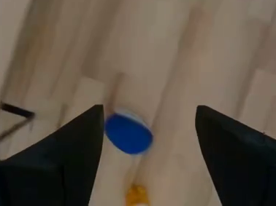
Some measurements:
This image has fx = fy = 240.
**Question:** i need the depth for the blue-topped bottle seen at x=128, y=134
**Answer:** Approximately 29.4cm.

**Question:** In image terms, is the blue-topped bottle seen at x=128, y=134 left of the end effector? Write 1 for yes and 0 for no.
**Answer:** 1

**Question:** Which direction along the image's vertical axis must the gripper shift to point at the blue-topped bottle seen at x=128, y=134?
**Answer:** That's a move down.

